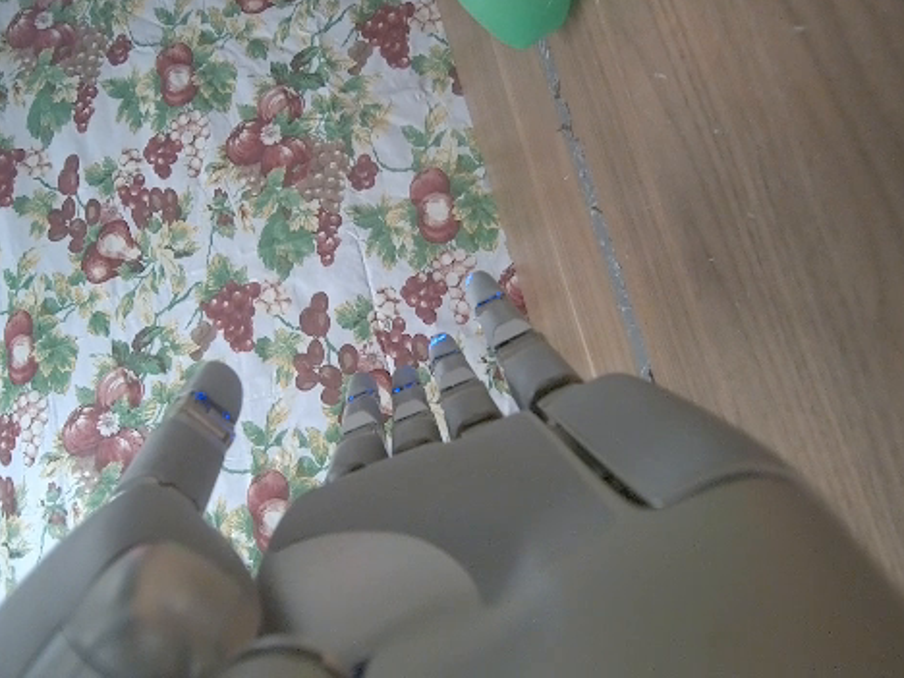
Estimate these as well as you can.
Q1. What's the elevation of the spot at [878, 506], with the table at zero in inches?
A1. roughly 0.0 inches

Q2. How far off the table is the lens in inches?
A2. roughly 5.4 inches

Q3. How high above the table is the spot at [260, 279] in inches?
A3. roughly 12.9 inches

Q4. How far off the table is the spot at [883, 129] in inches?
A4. roughly 0.0 inches

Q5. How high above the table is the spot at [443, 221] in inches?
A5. roughly 2.8 inches

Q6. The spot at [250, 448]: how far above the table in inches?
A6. roughly 15.2 inches

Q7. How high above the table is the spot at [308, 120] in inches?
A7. roughly 8.3 inches

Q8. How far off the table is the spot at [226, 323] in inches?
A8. roughly 15.1 inches

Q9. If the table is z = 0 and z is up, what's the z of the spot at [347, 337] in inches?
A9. roughly 9.1 inches

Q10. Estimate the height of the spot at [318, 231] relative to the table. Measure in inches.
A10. roughly 9.3 inches

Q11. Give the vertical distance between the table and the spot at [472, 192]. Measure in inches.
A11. roughly 1.0 inches

